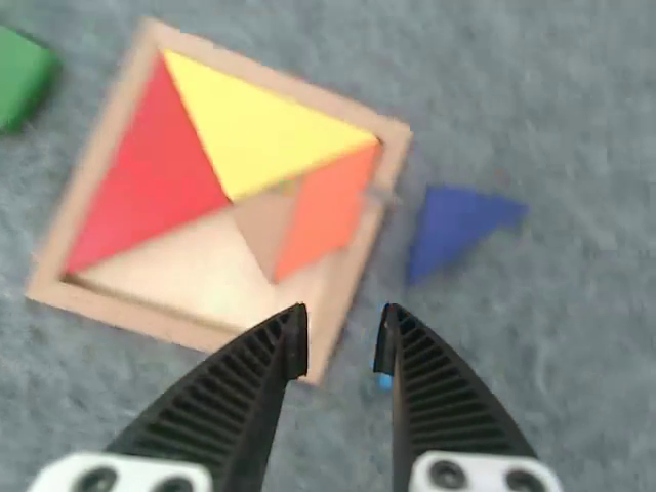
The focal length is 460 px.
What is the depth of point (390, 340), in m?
0.120
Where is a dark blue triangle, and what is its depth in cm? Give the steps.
Pixel: (455, 220)
Edge pixels: (431, 185), (468, 248)
Span in pixels = sqrt((468 - 431)^2 + (248 - 185)^2) = 73 px
Actual span: about 3.5 cm
Distance = focal length * actual span / span in pixels = 460 * 3.5 / 73 = 22.1 cm
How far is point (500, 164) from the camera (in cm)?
23.2
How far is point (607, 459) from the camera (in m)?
0.231
